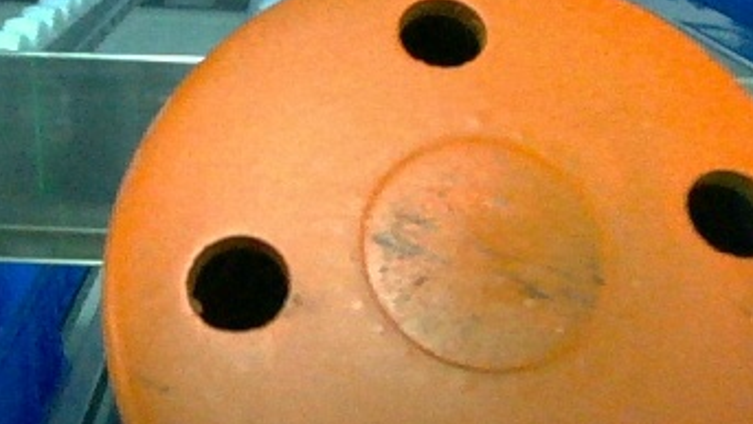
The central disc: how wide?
2 centimeters
